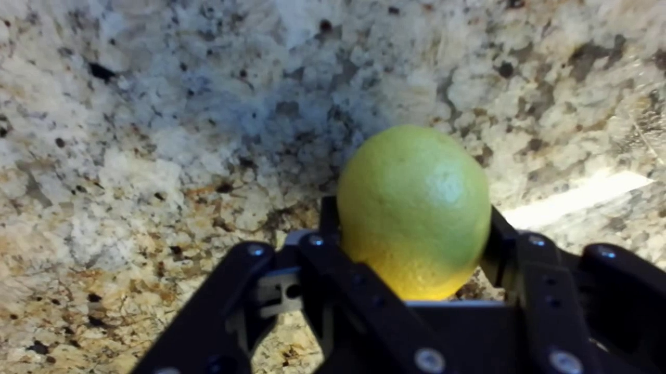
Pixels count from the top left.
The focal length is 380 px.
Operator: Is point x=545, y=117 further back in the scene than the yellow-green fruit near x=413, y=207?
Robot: Yes.
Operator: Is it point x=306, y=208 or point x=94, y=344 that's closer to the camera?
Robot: Point x=306, y=208.
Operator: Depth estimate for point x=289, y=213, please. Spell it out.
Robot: Nineteen centimetres.
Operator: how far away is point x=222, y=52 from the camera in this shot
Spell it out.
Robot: Sixteen centimetres.
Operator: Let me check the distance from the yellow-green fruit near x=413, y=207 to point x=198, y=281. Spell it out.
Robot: Fourteen centimetres.
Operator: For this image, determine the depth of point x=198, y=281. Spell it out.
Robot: Twenty-one centimetres.
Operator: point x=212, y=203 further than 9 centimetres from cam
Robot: Yes.
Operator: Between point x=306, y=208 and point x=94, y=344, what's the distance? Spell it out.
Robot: Sixteen centimetres.
